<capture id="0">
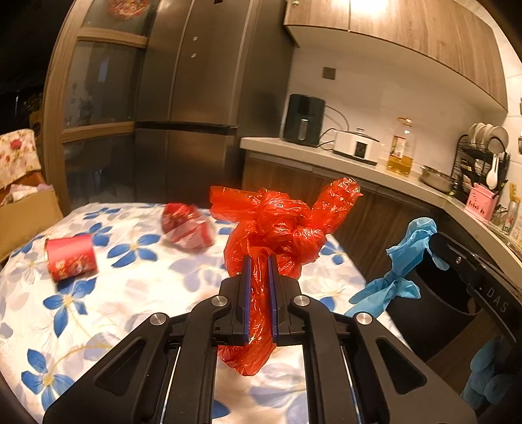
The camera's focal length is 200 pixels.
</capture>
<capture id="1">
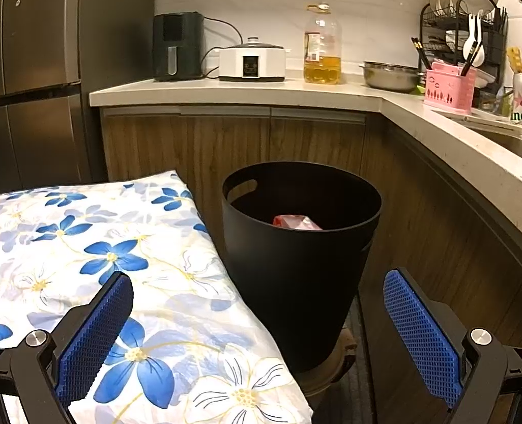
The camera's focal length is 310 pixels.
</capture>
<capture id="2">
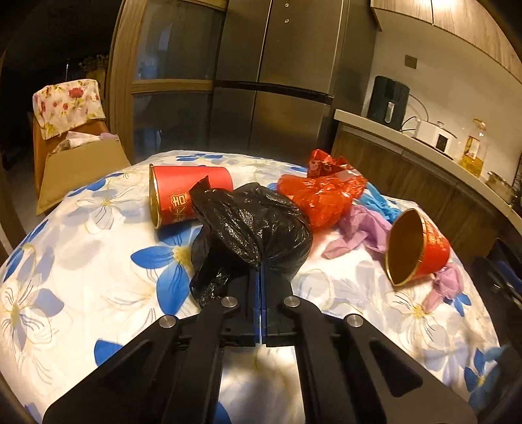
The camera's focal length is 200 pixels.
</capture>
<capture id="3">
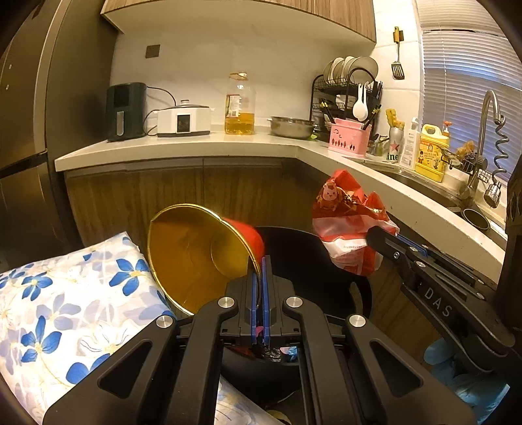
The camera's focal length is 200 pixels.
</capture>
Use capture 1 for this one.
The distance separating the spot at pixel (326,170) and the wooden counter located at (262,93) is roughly 0.47 metres.
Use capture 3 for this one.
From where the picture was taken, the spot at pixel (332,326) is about 0.07 metres away.
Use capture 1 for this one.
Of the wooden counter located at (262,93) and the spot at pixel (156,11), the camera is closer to the wooden counter located at (262,93).
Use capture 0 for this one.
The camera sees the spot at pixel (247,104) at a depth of 0.82 metres.
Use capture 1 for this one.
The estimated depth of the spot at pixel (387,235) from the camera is 0.82 metres.
